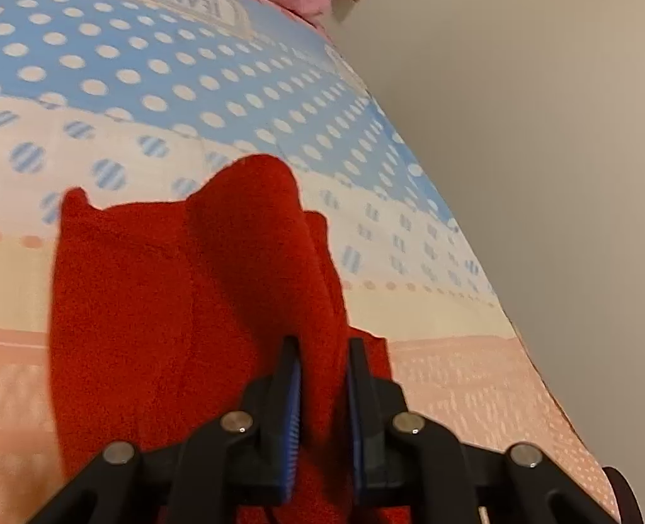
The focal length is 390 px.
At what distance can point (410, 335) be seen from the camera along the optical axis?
39.9 centimetres

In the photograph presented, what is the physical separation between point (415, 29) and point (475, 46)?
0.32m

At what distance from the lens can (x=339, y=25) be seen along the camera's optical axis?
164.9 centimetres

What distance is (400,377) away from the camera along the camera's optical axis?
34.9 cm

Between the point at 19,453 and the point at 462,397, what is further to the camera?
the point at 462,397

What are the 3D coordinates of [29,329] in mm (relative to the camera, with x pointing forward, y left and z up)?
(175, 170, -41)

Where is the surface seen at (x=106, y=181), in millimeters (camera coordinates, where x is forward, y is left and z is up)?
(270, 174, 63)

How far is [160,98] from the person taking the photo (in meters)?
0.38

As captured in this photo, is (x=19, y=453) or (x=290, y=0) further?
(x=290, y=0)

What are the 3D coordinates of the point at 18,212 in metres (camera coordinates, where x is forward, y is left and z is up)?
(0.204, 0.210, 0.032)

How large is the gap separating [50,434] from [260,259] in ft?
0.50

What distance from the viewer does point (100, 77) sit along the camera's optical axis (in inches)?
13.04

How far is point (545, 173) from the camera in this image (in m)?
1.17

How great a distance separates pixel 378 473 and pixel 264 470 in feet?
0.07

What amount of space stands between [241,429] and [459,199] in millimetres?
1491

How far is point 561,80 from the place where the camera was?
1076 millimetres

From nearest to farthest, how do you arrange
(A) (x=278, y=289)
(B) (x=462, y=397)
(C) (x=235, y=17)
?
(A) (x=278, y=289), (B) (x=462, y=397), (C) (x=235, y=17)

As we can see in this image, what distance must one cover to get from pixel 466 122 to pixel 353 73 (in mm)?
655

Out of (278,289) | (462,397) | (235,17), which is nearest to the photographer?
(278,289)

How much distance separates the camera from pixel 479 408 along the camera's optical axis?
394 millimetres

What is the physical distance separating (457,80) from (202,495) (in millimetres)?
1628

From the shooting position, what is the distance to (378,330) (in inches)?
14.61

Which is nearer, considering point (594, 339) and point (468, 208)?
point (594, 339)
